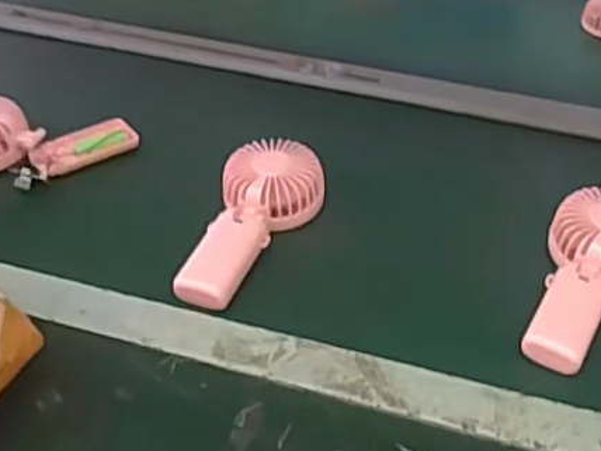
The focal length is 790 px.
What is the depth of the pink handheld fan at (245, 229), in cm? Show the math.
Opposite edges: (291, 139), (215, 311)
True size ≈ 15.4 cm
Apparent size = sqrt((291 - 215)^2 + (311 - 139)^2) = 188 px
Depth = focal length * true size / apparent size = 790 * 15.4 / 188 = 64.7 cm
